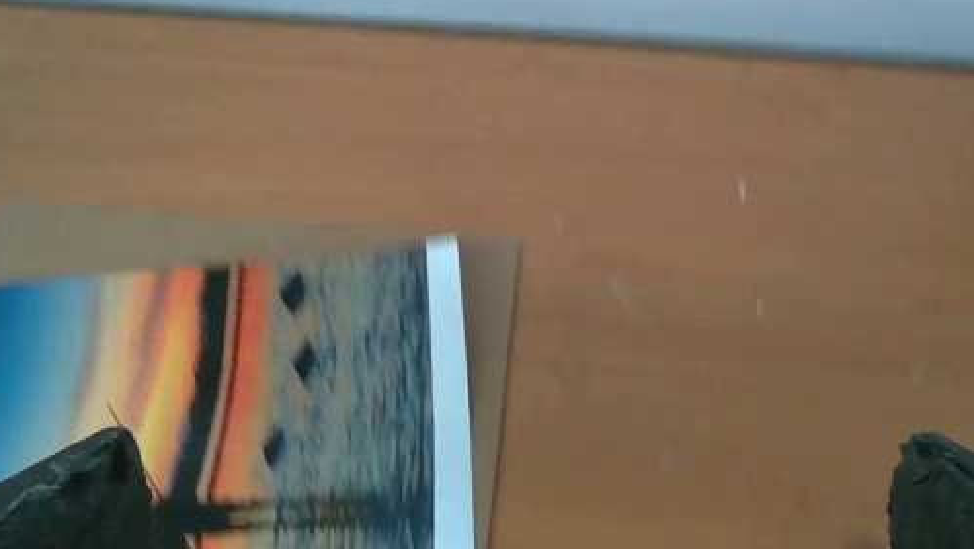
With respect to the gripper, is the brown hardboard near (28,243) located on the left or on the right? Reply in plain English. Relative to the gripper, the brown hardboard near (28,243) is on the left.
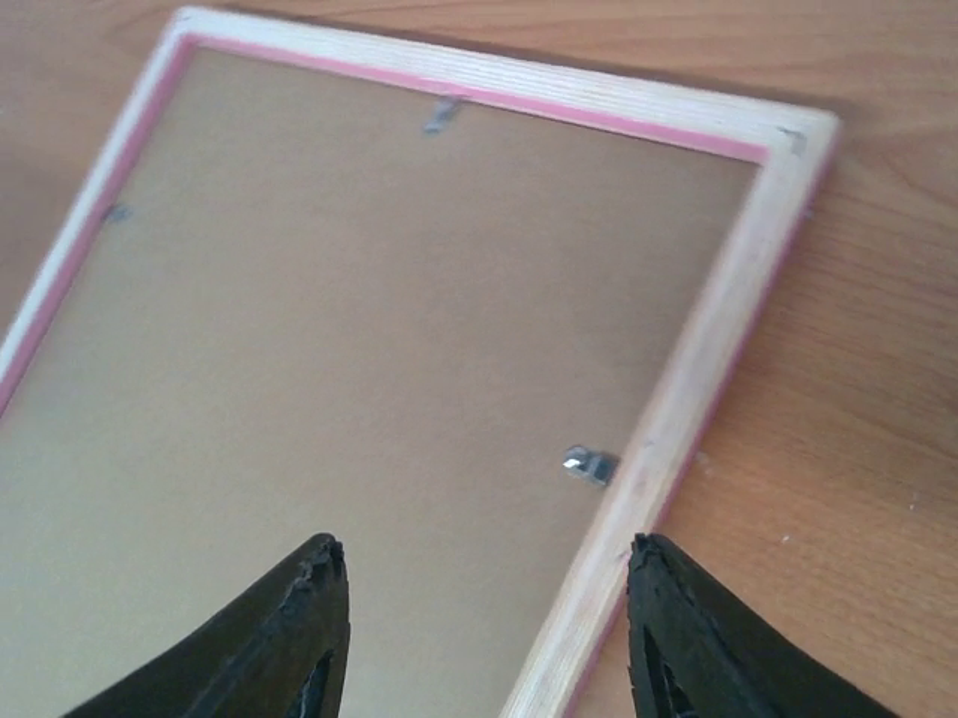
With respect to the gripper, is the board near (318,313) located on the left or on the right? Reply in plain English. Relative to the gripper, the board near (318,313) is on the left.
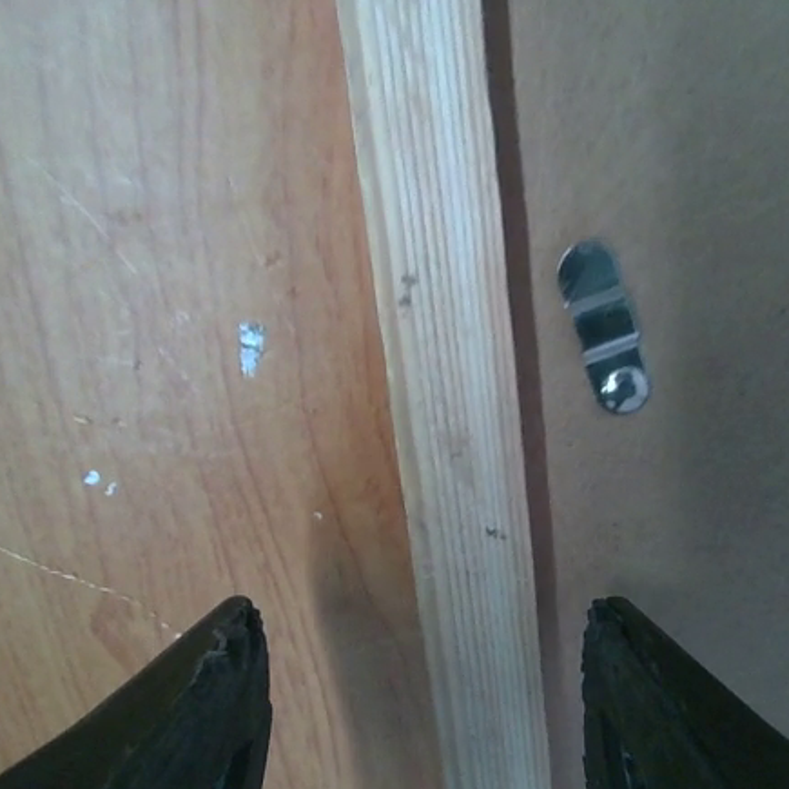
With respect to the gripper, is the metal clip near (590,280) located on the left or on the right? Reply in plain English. Relative to the gripper, the metal clip near (590,280) is on the right.
